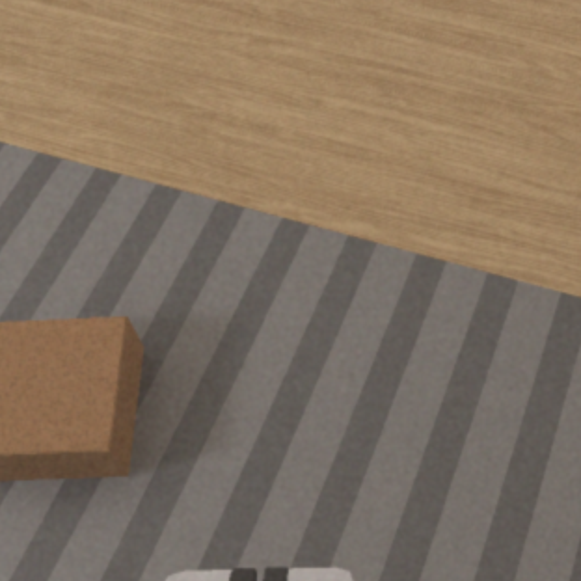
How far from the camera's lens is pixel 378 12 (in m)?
1.864

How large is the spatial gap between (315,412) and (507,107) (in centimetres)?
135.5

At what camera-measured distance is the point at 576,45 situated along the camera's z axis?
5.761ft

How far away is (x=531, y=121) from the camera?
166.8cm

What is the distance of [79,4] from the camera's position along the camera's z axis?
6.471ft

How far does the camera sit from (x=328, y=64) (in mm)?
1802

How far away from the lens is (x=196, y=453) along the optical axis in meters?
0.452

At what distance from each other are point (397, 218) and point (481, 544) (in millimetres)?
1205

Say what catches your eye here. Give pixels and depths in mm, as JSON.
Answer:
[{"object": "box", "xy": [54, 399], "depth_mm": 440}]

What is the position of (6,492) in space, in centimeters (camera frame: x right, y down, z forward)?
(-13.4, 9.6, 45.4)

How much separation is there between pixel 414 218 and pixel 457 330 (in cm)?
113.0

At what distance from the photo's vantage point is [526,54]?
1.758 m

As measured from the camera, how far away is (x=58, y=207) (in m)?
0.544

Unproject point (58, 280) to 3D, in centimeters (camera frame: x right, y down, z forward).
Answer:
(-12.4, -0.5, 51.7)
